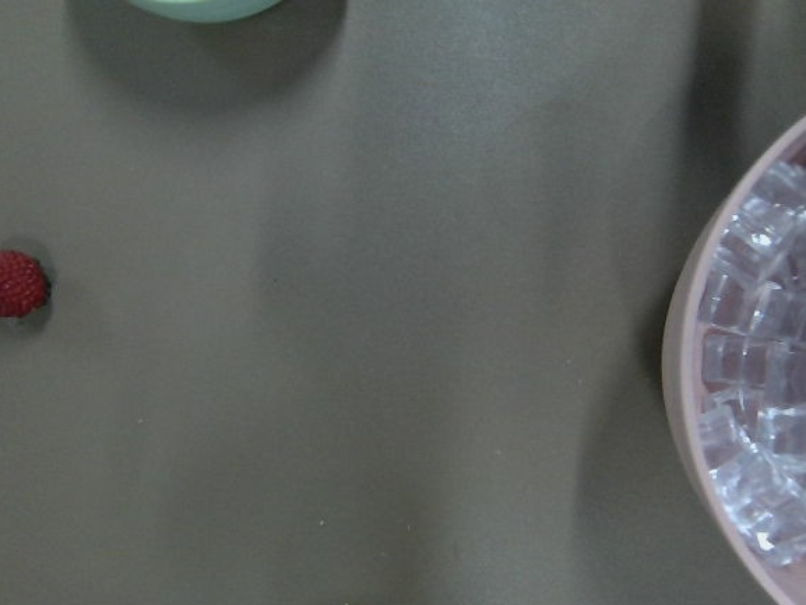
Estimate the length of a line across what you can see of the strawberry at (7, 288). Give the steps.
Actual size ≈ 2.9 cm
Edge pixels: (7, 250), (7, 316)
Size in pixels = 316 − 250 = 66 px
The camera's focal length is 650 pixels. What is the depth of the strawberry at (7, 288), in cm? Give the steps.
Depth = focal length × actual size ÷ size in pixels = 650 × 2.9 ÷ 66 = 28.6 cm
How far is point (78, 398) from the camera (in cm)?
30.5
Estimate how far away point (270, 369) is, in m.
0.300
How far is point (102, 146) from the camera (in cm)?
30.7
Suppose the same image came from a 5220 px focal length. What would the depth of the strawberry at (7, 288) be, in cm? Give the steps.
Depth = focal length × actual size ÷ size in pixels = 5220 × 2.9 ÷ 66 = 229.4 cm
